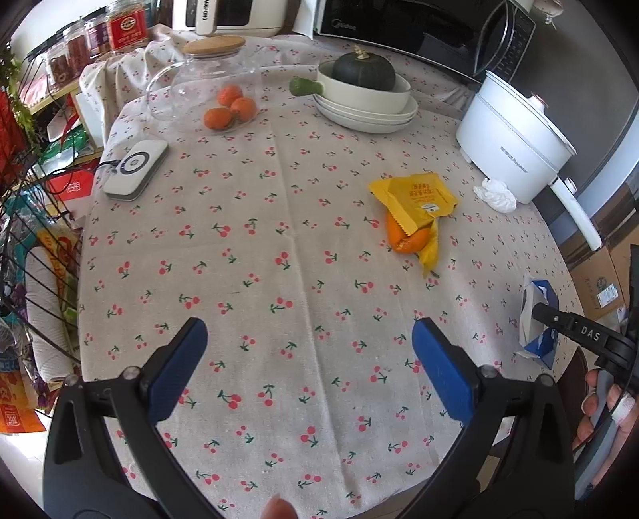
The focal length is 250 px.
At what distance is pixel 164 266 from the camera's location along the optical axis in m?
0.196

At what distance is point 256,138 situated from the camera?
29.8 centimetres

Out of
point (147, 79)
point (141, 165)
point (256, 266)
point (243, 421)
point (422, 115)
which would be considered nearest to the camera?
point (243, 421)

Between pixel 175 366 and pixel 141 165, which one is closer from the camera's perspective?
pixel 175 366

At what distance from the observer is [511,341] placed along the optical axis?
0.629 feet

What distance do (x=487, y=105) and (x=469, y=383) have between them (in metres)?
0.445

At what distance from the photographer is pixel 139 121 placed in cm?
28.6

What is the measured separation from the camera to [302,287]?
208 millimetres

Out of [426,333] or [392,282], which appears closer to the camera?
[426,333]

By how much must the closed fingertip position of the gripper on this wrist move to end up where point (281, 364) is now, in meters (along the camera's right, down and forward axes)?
(-0.021, 0.052, 0.043)

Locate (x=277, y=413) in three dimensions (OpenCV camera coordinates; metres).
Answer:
(-0.024, 0.121, 0.154)

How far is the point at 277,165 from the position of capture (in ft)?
0.904

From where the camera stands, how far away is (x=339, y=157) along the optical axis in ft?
0.988

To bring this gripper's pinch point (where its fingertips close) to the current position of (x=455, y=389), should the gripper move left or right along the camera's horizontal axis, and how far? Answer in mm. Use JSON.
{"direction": "right", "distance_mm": 51}

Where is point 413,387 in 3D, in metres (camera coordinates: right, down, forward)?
(0.091, 0.118, 0.175)

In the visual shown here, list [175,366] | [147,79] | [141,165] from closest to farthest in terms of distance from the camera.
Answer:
[175,366], [141,165], [147,79]

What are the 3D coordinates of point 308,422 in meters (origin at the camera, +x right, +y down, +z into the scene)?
(0.000, 0.129, 0.153)

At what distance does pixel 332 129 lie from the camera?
32.9 cm

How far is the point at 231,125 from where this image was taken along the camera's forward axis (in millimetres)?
297

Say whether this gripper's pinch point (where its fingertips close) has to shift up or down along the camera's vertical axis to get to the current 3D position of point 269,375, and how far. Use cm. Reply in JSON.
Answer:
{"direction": "down", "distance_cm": 5.9}

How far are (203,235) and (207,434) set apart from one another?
0.175 m

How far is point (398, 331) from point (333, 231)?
115 millimetres

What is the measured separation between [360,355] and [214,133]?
0.323m

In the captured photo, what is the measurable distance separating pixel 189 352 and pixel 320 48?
1.556 feet

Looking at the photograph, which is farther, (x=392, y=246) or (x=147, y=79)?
(x=147, y=79)

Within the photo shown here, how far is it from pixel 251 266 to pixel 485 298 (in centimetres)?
24.6

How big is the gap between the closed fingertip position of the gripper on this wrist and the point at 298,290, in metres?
0.076
